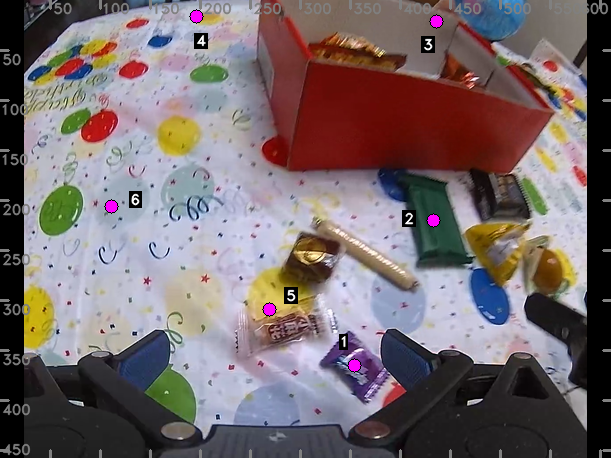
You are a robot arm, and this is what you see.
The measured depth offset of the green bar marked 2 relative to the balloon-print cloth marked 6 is 3.4 centimeters.
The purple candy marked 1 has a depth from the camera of 18.6 centimeters.
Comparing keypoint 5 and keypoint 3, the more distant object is keypoint 3.
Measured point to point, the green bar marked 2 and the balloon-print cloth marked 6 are 25.6 centimeters apart.
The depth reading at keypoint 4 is 44.3 centimeters.
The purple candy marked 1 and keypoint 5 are 6.4 centimeters apart.
